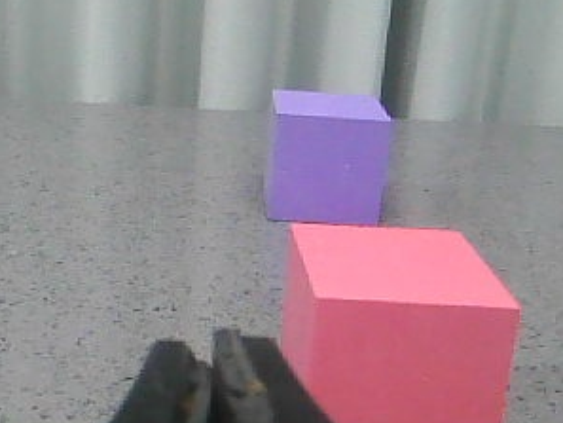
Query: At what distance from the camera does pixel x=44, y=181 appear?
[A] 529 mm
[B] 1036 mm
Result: [A]
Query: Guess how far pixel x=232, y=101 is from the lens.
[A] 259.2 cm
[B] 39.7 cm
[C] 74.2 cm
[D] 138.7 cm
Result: [C]
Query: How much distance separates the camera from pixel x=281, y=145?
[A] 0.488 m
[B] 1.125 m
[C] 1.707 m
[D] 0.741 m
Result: [A]
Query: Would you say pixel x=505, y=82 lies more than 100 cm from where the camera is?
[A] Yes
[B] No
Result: [B]
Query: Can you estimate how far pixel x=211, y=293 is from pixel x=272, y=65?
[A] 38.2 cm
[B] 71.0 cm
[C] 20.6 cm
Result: [A]
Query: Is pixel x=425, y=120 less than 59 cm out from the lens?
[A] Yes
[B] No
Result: [B]
